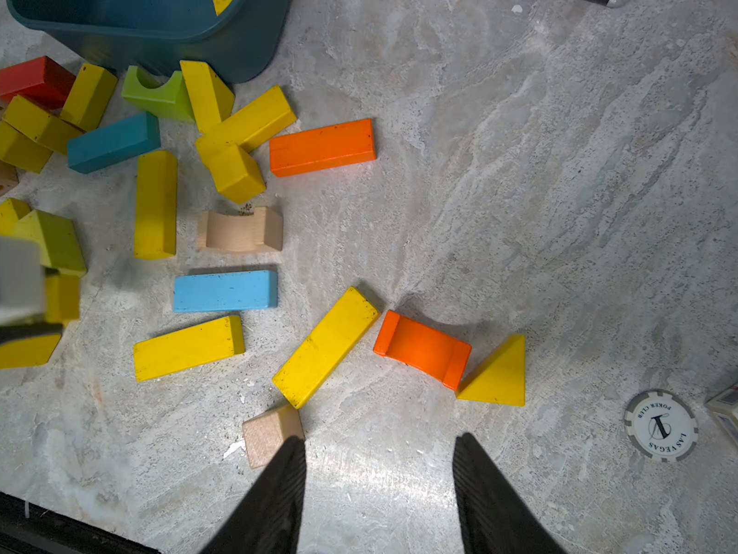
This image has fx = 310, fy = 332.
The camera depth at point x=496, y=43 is 26.2 cm.
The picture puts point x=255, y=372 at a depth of 25.6 cm.
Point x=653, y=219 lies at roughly 22.5 cm from the camera.
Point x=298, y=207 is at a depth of 27.0 cm.
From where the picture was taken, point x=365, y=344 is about 24.5 cm away.
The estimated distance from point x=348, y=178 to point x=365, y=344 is 13.0 cm.
